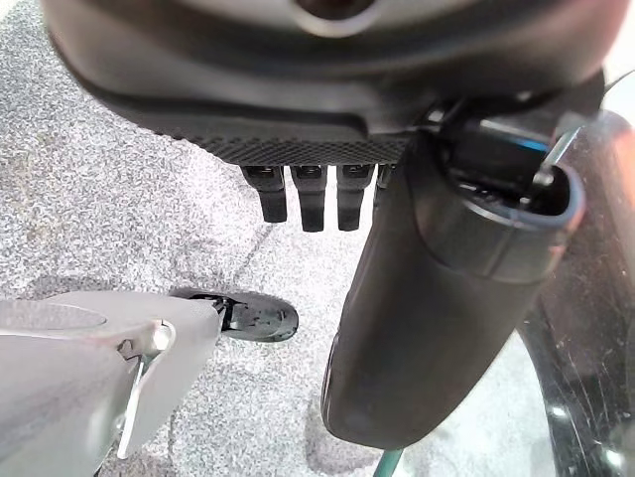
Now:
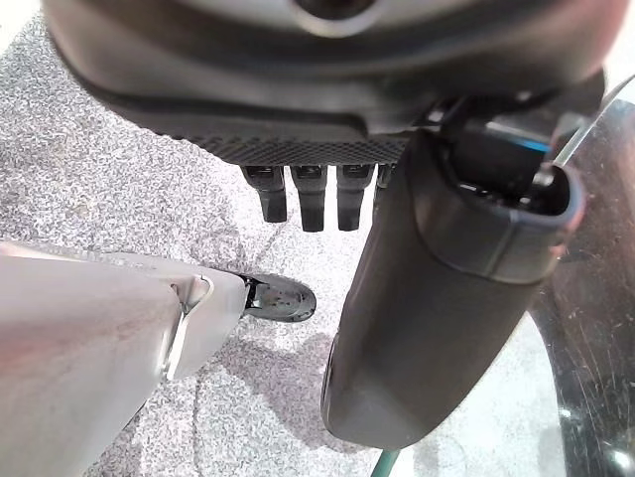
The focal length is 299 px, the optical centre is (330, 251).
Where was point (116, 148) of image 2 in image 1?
[82, 165]
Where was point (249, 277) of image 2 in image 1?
[226, 297]
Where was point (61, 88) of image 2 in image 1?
[22, 104]
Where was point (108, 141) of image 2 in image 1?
[73, 158]
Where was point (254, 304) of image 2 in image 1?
[231, 326]
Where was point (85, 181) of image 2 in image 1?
[48, 200]
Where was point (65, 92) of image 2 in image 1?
[27, 108]
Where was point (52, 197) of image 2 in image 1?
[12, 218]
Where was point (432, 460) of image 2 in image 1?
out of view
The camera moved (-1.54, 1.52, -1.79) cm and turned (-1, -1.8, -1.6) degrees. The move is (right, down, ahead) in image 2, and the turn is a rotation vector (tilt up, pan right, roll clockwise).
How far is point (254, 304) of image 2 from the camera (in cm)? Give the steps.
Match in image 1: (231, 326)
Lens distortion: small
With the camera's turn undone = (231, 326) rotated by (1, 1.8, 1.6) degrees = (240, 317)
Shift in x = 240 − 254 = -14 px
Pixels from centre = 240 − 330 = -90 px
Depth = (focal length × move right − pixels from centre × move ahead) ÷ shift = (299 × (-1.54) − (-90) × (-1.79)) ÷ (-14) = (-460.46 − 161.1) ÷ (-14) = -621.56 ÷ (-14) = 44.4 cm
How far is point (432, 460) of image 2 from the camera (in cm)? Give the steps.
Match in image 1: out of view, so can't triangulate
Depth ≈ 51.6 cm
